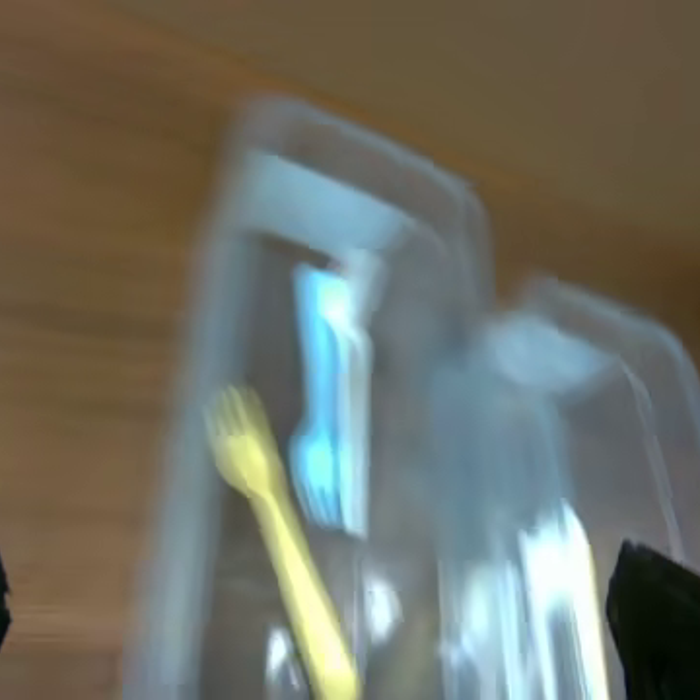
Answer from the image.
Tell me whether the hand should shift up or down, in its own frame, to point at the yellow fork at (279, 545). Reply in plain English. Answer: For pointing at the yellow fork at (279, 545), the required vertical shift in the end effector's frame is down.
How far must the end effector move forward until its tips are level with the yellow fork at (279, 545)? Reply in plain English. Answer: The fingertips would draw level with the yellow fork at (279, 545) after a forward move of 16.8 cm.
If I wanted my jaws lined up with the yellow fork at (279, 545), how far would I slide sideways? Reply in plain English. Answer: The left/right displacement of the yellow fork at (279, 545) relative to the tool tip is 1.5 cm to the left.
